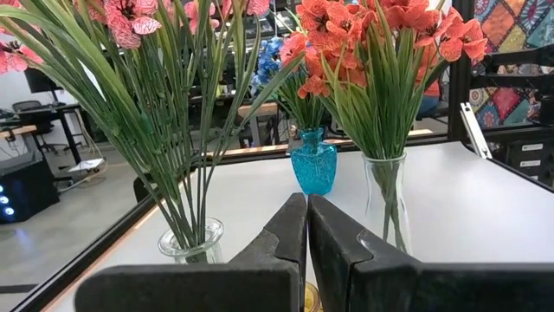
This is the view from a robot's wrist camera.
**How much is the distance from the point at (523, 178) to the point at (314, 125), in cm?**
38.8 cm

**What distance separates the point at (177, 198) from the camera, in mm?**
198 mm

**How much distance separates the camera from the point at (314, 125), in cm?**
49.1 cm

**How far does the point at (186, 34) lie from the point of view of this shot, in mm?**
196 mm

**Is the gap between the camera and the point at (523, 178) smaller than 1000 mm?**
Yes

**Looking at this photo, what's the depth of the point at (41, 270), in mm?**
1944 mm

